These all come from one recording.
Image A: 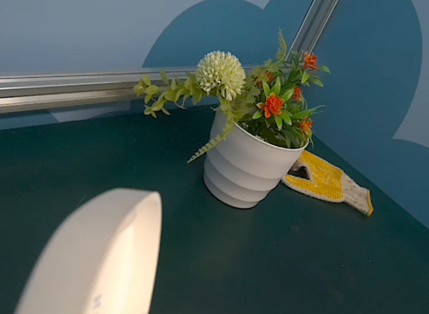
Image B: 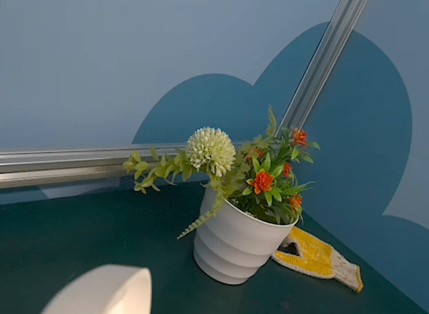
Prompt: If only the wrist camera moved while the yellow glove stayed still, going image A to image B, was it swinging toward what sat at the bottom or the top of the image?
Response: The top.

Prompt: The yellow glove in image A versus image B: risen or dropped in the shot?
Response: Risen.

